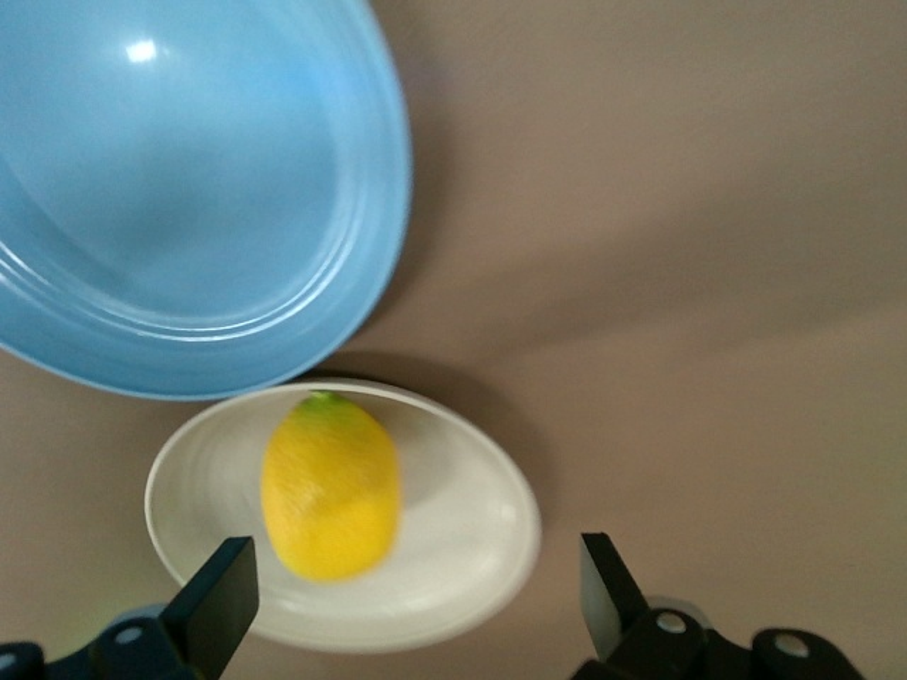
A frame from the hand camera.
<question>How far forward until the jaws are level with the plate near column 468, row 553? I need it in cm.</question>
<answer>Approximately 13.6 cm</answer>
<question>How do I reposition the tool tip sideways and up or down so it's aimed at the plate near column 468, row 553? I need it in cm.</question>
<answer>Right 1.8 cm / down 7.5 cm</answer>
